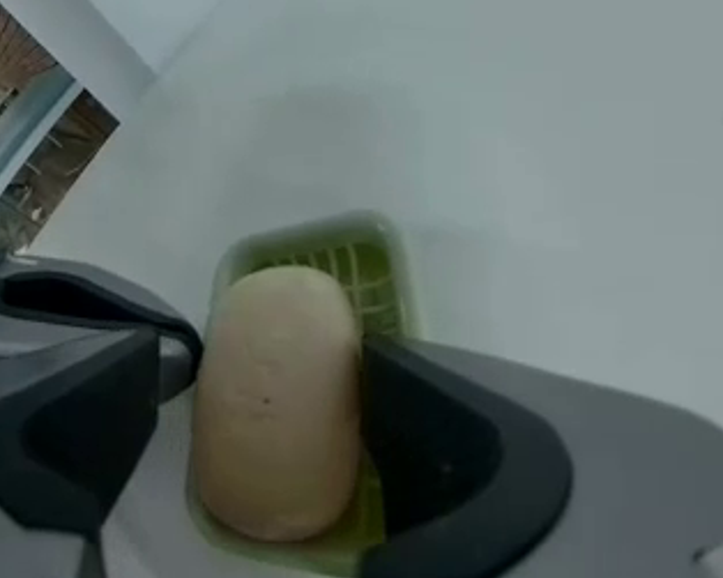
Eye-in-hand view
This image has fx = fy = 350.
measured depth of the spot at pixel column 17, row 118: 0.746 m
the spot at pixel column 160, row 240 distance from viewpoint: 0.225 m
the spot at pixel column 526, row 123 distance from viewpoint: 0.167 m
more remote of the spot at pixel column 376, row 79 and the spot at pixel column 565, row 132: the spot at pixel column 376, row 79
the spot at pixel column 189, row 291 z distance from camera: 0.202 m
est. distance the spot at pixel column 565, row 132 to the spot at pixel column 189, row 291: 0.225 m
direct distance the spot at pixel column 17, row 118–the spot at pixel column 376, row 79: 1.415 m
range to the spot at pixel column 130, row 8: 0.252 m
